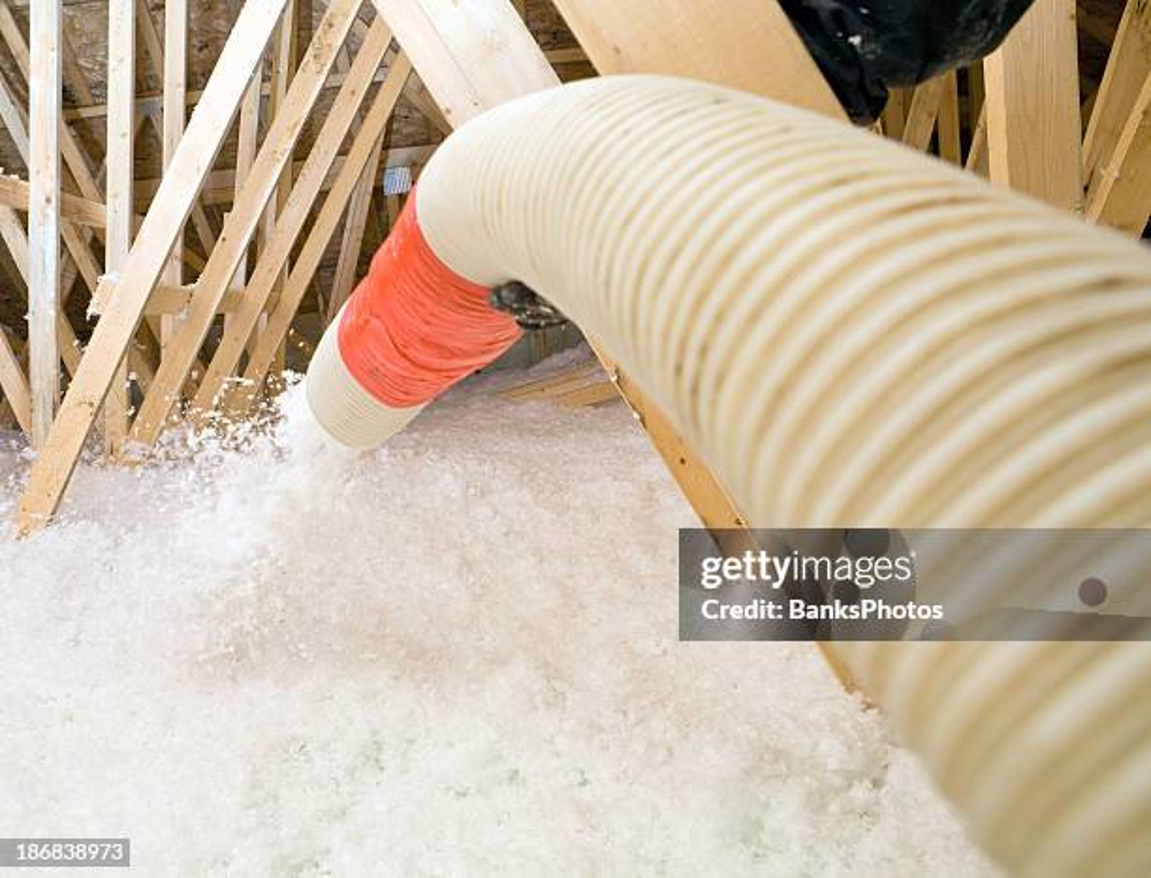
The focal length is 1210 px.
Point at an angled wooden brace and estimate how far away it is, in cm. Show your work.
Location: (292, 219)
Edge pixels: (194, 422), (382, 19)
Apparent span = √((382 − 194)² + (422 − 19)²) = 445 px
Physical span ≈ 95.0 cm
Depth = focal length × physical span ÷ apparent span = 1210 × 95.0 ÷ 445 = 258.3 cm
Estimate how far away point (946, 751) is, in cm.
68.5
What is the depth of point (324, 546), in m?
2.259
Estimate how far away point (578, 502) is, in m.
2.480
